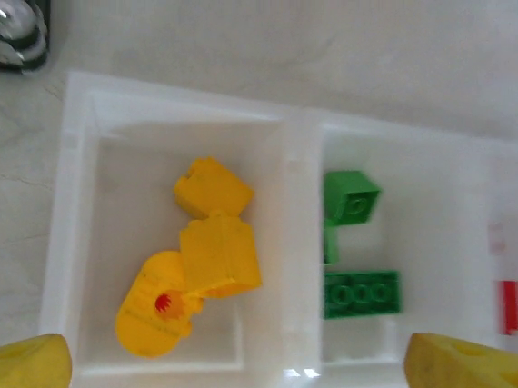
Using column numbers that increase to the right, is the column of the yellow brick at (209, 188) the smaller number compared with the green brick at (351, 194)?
yes
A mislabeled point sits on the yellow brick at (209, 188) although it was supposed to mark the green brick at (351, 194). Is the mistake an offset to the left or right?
left
